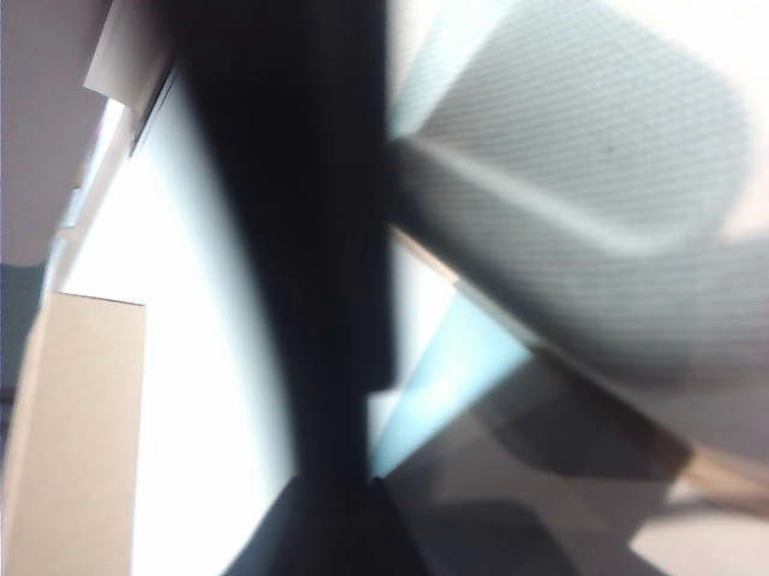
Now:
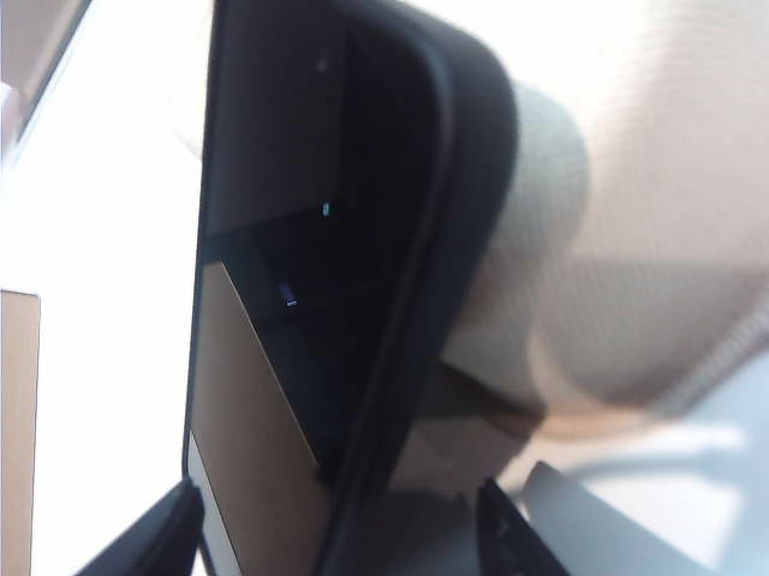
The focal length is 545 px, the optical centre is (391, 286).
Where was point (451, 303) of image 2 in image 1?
moved
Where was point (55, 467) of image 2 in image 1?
[157, 482]
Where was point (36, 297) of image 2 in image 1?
[142, 305]
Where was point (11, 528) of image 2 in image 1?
[113, 541]
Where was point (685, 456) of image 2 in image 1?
out of view
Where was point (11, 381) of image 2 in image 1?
[118, 392]
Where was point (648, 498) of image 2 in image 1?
out of view
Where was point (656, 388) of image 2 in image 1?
out of view
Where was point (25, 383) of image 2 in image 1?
[131, 395]
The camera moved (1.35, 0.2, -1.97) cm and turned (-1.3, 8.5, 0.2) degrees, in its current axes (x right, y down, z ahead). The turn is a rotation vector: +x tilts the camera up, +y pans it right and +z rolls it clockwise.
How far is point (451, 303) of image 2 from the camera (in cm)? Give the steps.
Match in image 1: it moved, so can't triangulate
Estimated depth ≈ 6.5 cm
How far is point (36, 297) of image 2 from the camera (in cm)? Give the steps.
Match in image 1: (142, 305)
Lens distortion: small
Corrected for the turn = (142, 305) rotated by (1.3, -8.5, -0.2) degrees = (37, 295)
Shift in y = 295 − 297 = -2 px, too small to triangulate
Estimated depth ≈ 40.7 cm
